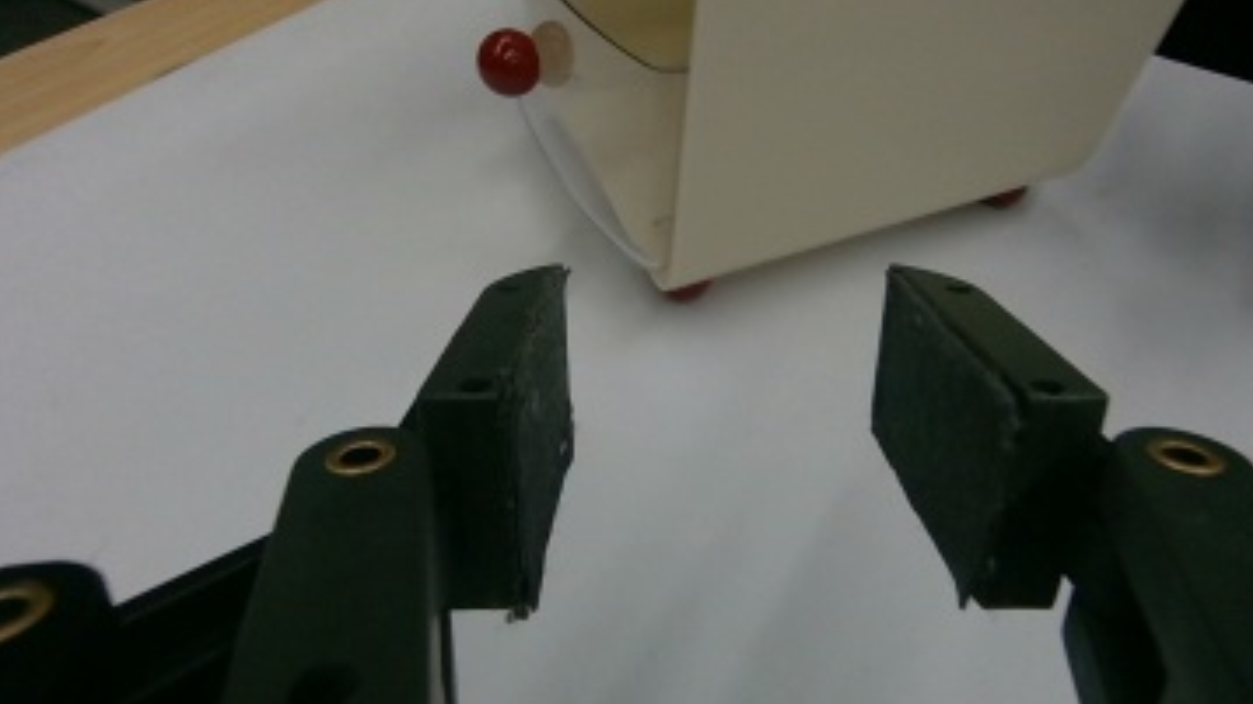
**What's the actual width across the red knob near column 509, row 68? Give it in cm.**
1.6 centimetres

